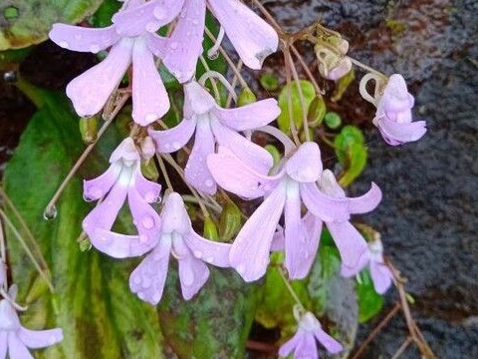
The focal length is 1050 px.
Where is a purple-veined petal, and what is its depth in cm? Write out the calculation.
Location: (257, 237)
Opposite edges: (241, 276), (279, 186)
Span in the image = sqrt((279 - 241)**2 + (276 - 186)**2) = 98 px
True span ~ 1.0 cm
Distance = focal length * true span / span in the image = 1050 * 1.0 / 98 = 10.7 cm
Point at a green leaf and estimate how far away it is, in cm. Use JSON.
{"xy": [76, 273], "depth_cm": 14.3}
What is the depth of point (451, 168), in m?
0.169
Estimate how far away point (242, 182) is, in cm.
10.5
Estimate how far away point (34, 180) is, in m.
0.147
